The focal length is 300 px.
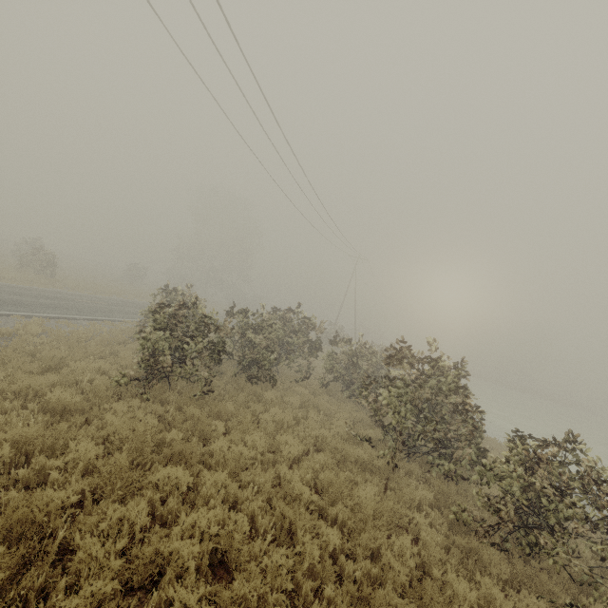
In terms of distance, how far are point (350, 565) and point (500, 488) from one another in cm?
344

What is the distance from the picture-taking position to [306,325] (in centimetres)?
1371

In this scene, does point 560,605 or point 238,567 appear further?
point 560,605

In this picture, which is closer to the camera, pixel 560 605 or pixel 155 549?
pixel 155 549

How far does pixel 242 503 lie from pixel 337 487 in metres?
2.00

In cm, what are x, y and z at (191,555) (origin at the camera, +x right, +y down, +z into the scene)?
(-145, 324, 391)

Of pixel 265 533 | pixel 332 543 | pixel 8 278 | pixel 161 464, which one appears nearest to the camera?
pixel 265 533

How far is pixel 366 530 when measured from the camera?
18.0ft

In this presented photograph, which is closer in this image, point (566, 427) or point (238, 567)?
point (238, 567)

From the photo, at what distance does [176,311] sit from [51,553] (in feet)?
21.1

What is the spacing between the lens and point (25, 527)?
3.87 meters

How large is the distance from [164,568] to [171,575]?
11.8 inches

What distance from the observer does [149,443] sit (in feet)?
19.9

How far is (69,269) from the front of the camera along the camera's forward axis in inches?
1373

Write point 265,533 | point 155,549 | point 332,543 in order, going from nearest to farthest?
point 155,549
point 265,533
point 332,543

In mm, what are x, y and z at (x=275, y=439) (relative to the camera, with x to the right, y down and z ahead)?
(-799, 3862, 8672)

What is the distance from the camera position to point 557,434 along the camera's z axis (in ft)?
81.7

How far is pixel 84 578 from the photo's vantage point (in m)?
3.45

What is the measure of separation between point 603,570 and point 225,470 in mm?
8574

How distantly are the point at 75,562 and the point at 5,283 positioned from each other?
68.8ft

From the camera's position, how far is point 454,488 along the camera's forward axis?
7.41 m

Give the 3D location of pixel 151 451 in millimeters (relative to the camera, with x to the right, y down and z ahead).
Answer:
(-3246, 3145, 6473)
